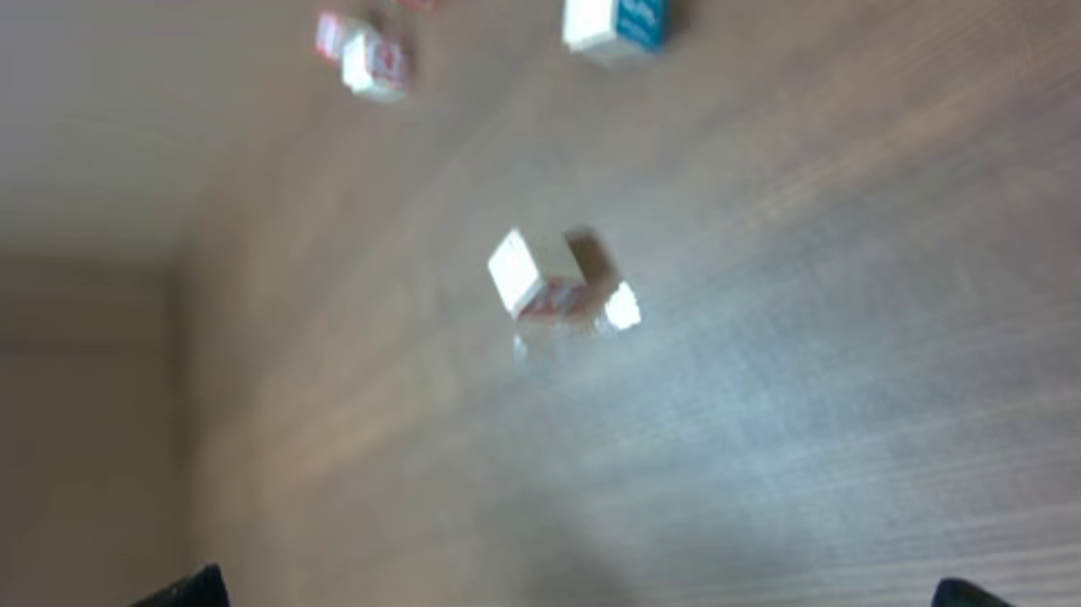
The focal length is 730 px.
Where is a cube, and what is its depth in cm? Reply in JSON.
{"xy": [615, 10], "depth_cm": 30.4}
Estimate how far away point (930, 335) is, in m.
0.229
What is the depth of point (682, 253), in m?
0.307
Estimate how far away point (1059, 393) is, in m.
0.202
